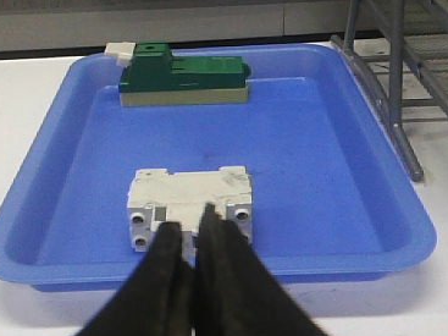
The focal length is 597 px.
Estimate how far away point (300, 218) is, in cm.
40.0
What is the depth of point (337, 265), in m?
0.324
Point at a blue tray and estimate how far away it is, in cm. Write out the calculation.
Location: (52, 192)
Edge pixels: (18, 171), (399, 159)
Size in pixels = √((399 − 18)² + (171 − 159)²) = 381 px
Physical size ≈ 26.1 cm
Distance from the camera = focal length × physical size / size in pixels = 597 × 26.1 / 381 = 40.9 cm
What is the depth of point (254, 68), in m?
0.589
